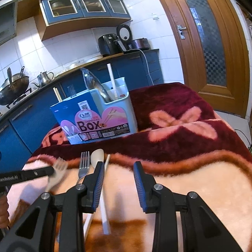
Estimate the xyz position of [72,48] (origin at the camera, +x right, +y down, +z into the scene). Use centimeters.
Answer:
(-57.0, -88.0, 101.8)

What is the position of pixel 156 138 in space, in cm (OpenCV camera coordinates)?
(5.8, 2.4, 22.0)

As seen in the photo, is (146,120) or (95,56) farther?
(95,56)

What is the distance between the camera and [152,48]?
129.2 centimetres

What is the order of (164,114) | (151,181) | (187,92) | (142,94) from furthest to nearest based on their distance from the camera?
1. (142,94)
2. (187,92)
3. (164,114)
4. (151,181)

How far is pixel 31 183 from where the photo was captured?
7.77 inches

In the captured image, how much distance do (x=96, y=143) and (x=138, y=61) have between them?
1.088m

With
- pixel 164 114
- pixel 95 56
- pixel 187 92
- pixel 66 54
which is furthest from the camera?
pixel 95 56

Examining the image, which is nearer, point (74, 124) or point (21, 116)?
point (74, 124)

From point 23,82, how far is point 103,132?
767mm

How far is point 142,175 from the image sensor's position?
3.68 inches

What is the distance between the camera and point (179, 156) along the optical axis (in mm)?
170

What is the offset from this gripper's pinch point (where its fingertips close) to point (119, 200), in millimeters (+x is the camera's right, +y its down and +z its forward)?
(0, 55, 11)

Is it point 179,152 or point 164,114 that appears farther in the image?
point 164,114

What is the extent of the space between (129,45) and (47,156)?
142.4 centimetres

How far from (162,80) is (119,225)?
1.631 metres

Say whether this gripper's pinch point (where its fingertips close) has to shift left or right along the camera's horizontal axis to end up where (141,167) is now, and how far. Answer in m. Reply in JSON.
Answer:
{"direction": "right", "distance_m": 0.022}

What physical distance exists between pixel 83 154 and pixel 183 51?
144.0cm

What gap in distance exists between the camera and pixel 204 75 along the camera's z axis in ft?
3.437

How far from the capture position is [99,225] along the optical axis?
0.108 m

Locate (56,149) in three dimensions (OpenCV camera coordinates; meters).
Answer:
(-0.195, 0.064, 0.290)

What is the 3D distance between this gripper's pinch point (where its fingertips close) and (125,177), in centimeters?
5.4

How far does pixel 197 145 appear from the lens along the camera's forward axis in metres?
0.175

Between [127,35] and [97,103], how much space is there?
156.8cm

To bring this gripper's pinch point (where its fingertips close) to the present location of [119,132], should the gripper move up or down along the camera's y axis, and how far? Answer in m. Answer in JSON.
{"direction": "up", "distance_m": 0.032}

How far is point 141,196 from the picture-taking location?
0.077 m

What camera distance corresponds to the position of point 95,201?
2.67 inches
